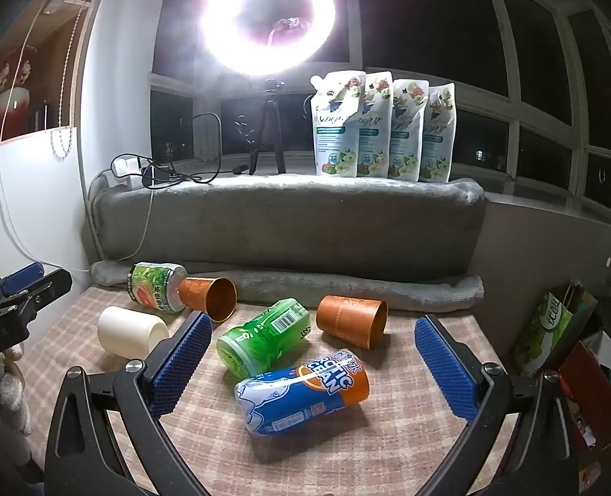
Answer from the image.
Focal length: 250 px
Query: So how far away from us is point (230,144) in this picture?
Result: Approximately 112.7 cm.
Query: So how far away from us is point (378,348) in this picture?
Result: Approximately 31.8 cm.
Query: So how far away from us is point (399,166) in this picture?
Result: Approximately 46.1 cm.
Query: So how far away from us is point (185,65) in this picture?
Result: Approximately 80.2 cm.
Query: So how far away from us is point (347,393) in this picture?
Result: Approximately 20.8 cm.
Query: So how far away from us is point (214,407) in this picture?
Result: Approximately 23.1 cm.
